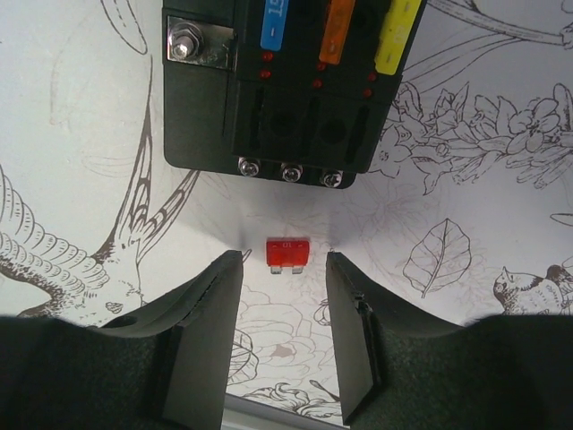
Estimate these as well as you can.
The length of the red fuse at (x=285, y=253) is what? approximately 18 millimeters
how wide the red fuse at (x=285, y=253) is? approximately 13 millimeters
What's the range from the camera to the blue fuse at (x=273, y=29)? approximately 82 millimeters
